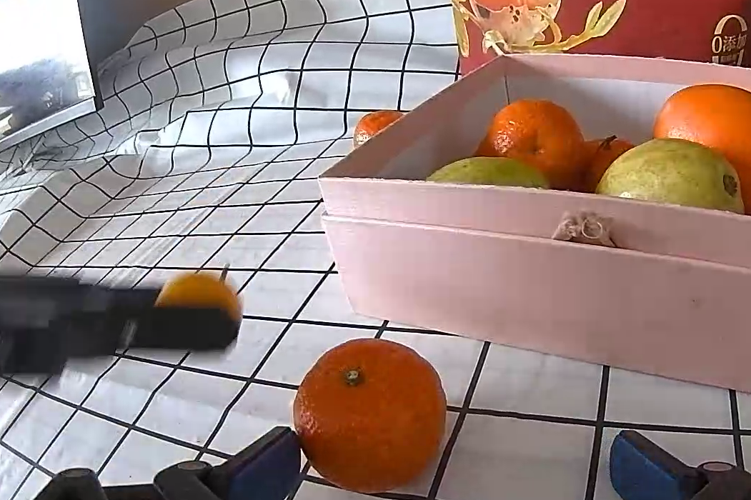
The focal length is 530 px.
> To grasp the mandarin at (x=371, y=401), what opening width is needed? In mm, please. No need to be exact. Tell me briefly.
45 mm, roughly.
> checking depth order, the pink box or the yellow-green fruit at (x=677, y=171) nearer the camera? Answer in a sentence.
The pink box is closest.
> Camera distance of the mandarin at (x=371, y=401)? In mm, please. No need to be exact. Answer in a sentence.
It's 145 mm away.
